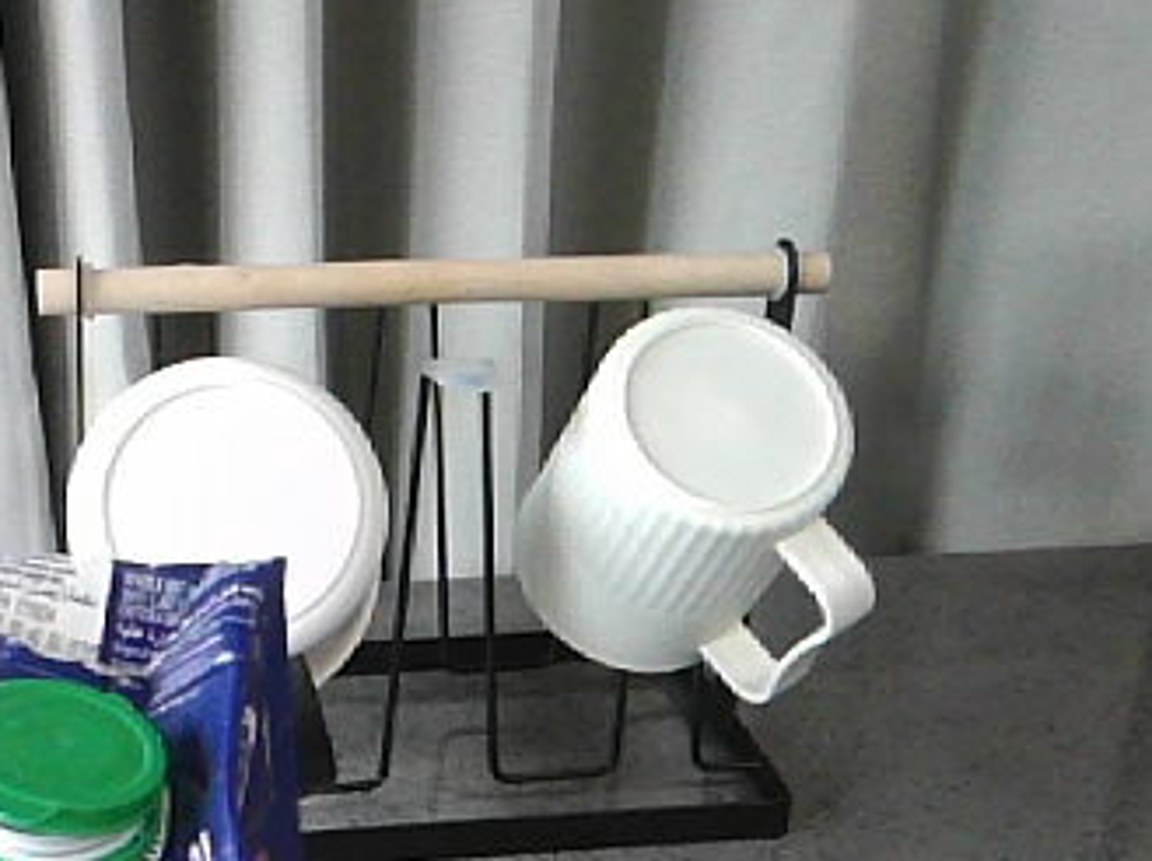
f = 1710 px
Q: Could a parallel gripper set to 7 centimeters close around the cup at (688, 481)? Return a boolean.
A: False
